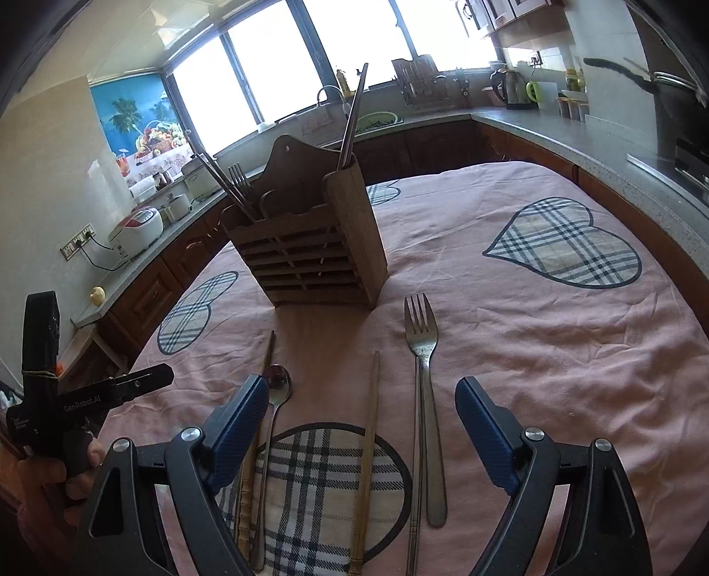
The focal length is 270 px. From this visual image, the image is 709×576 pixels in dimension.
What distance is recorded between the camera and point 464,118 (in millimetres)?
1064

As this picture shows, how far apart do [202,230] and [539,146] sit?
4.897 feet

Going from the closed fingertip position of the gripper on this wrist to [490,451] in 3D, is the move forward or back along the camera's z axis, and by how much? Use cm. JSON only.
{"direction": "back", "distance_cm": 5.5}

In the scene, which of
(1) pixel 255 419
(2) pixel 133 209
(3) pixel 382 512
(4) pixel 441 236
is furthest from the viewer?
(2) pixel 133 209

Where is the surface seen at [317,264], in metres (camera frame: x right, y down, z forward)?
(-0.042, -0.039, 0.266)

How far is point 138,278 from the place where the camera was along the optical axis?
0.854 m

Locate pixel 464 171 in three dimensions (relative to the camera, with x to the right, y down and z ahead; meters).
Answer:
(0.227, -0.286, 0.512)

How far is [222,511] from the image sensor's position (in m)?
0.153

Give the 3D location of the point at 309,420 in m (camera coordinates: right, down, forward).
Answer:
(-0.040, 0.094, 0.203)

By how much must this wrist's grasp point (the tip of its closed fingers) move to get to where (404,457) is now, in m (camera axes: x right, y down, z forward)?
(0.029, 0.065, 0.028)

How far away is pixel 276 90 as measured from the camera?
1.613 m

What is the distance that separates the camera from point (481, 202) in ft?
1.221

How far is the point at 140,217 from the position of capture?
3.267ft

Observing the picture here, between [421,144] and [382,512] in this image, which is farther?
[421,144]

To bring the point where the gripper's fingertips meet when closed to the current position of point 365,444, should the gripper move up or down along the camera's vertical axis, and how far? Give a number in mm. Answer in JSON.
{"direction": "down", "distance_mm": 62}

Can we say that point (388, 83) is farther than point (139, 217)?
Yes

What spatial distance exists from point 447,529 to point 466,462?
46 mm

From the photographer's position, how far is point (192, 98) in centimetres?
158.8

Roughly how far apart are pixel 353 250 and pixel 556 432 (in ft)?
0.714

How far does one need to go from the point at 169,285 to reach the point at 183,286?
0.081 metres

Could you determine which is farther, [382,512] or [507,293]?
[507,293]

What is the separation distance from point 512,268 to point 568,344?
0.360ft

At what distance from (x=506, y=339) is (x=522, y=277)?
84 mm

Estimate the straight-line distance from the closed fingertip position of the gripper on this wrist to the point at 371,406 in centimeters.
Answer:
7.7

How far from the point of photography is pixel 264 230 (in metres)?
0.254

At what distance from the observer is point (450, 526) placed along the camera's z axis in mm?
114

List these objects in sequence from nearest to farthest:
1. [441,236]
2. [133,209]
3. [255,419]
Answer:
1. [255,419]
2. [441,236]
3. [133,209]
